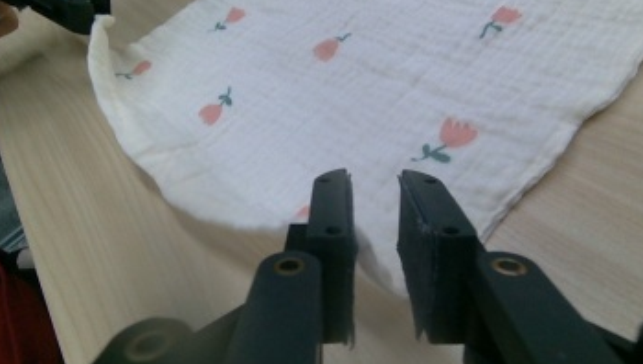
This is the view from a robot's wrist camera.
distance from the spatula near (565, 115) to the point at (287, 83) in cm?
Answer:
I don't see any spatula in this image.
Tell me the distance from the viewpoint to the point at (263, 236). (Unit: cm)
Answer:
approx. 17 centimetres
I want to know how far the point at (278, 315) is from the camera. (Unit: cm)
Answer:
approx. 6 centimetres
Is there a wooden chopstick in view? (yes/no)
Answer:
no
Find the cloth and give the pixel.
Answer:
(410, 59)
